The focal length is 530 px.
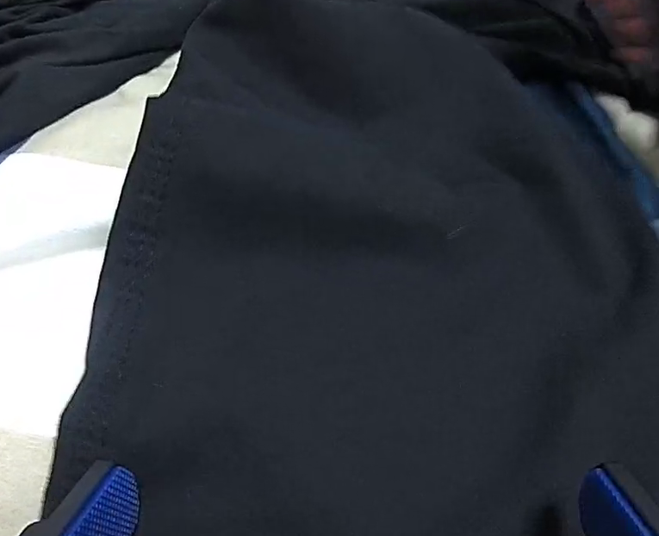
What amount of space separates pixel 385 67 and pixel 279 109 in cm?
5.2

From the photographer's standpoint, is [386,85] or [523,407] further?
[386,85]

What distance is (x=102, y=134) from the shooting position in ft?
0.682

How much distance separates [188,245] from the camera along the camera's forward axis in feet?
0.506

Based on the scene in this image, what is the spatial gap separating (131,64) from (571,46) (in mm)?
320

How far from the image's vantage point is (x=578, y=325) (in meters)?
0.168

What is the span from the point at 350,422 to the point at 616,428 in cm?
8.5

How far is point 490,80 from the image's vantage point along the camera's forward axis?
0.229m

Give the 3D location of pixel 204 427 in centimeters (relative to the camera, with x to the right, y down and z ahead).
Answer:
(-3.1, 3.9, 12.4)

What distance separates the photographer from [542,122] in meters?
0.226

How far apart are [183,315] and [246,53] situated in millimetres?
145

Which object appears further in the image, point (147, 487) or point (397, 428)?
point (397, 428)

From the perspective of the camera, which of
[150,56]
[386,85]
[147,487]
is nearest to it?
[147,487]

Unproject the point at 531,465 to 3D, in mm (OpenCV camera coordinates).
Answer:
(56, 54, 132)

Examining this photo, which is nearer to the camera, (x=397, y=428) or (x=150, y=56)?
(x=397, y=428)

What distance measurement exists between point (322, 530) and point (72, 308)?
95 millimetres

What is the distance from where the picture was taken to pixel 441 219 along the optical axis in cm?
18.6

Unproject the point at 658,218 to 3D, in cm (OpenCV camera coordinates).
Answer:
(17.5, -3.0, 24.5)

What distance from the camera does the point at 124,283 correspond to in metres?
0.144

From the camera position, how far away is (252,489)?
0.384 feet

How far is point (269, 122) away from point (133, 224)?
0.205 feet

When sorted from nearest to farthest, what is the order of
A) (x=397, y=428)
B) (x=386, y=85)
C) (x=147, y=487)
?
(x=147, y=487) → (x=397, y=428) → (x=386, y=85)

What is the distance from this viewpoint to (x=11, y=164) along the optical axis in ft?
0.594
